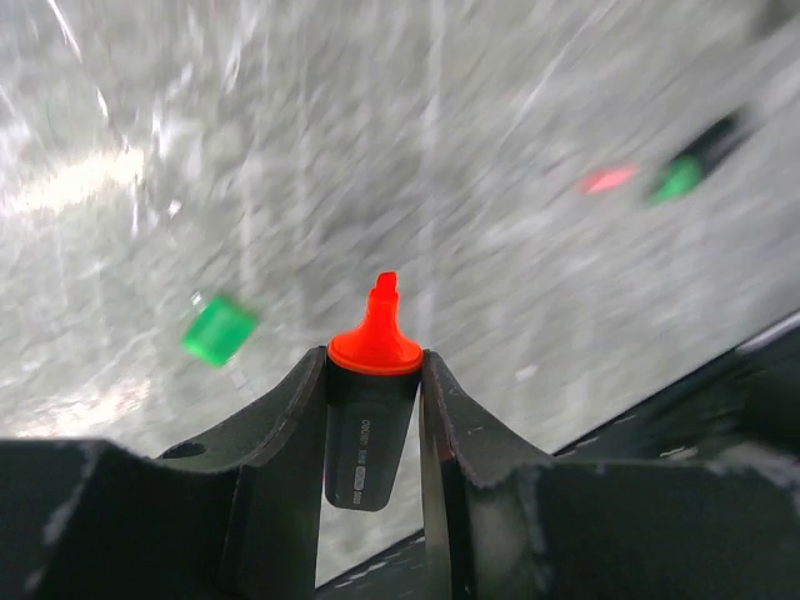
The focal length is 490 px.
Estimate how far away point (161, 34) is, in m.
0.232
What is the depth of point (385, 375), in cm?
13.3
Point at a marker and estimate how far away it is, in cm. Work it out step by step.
Position in the image: (720, 140)
Endpoints: (652, 198), (746, 120)
Apparent span = √((746 - 652)² + (198 - 120)²) = 122 px
Actual span ≈ 8.9 cm
Depth = focal length · actual span / apparent span = 490 · 8.9 / 122 = 35.7 cm
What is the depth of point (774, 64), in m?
0.364
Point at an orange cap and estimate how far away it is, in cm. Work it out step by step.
Position in the image: (376, 349)
Endpoints: (329, 345), (397, 322)
Apparent span = √((397 - 329)² + (345 - 322)²) = 72 px
Actual span ≈ 2.1 cm
Depth = focal length · actual span / apparent span = 490 · 2.1 / 72 = 14.3 cm
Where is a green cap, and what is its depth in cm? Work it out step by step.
Position in the image: (223, 325)
Endpoints: (199, 358), (238, 306)
Apparent span = √((238 - 199)² + (358 - 306)²) = 65 px
Actual span ≈ 3.3 cm
Depth = focal length · actual span / apparent span = 490 · 3.3 / 65 = 24.9 cm
